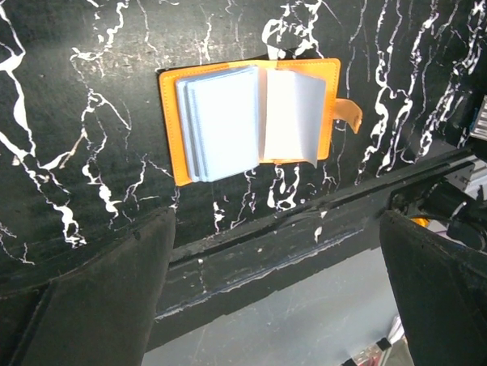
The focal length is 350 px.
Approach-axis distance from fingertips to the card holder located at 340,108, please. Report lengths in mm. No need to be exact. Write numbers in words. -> one hundred ninety millimetres
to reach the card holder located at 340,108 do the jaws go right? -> yes
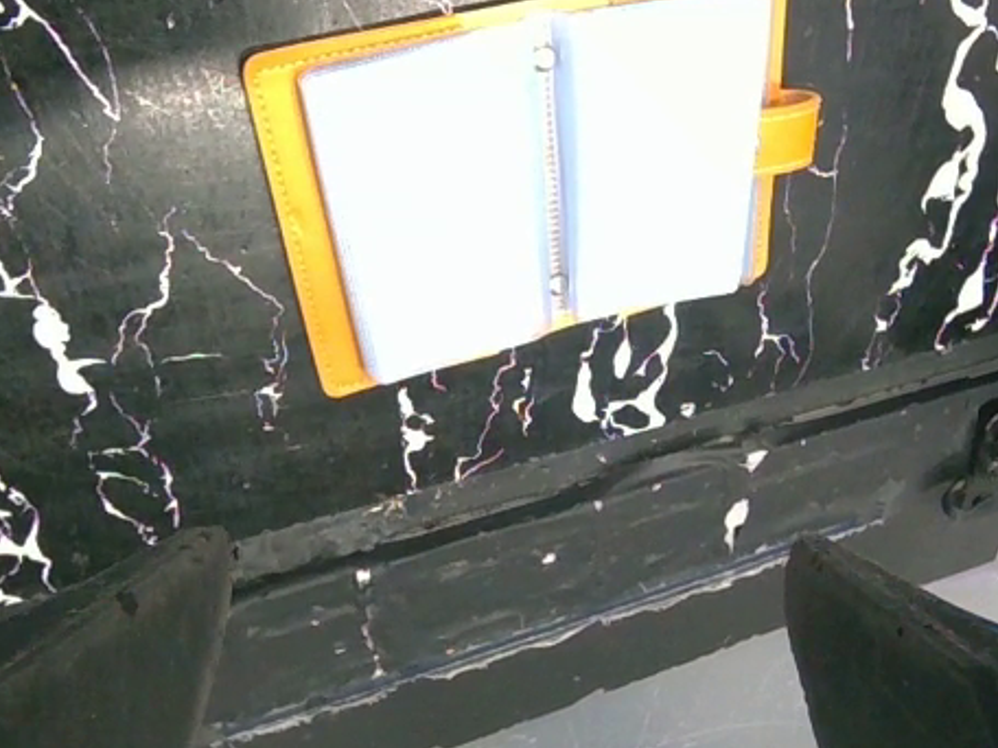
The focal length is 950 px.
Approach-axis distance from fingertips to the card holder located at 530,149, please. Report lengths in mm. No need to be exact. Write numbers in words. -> one hundred fifty-two millimetres
